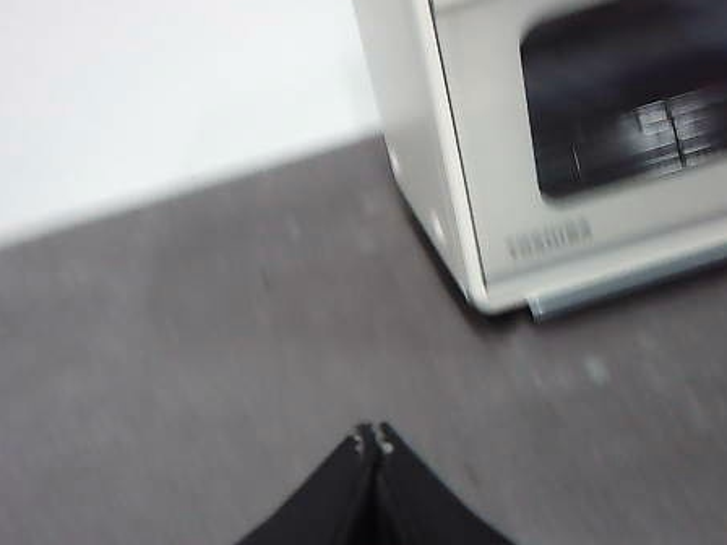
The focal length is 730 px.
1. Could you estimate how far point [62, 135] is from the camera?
72.2 cm
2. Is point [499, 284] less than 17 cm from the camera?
nope
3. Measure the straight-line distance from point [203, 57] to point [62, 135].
15.6 cm
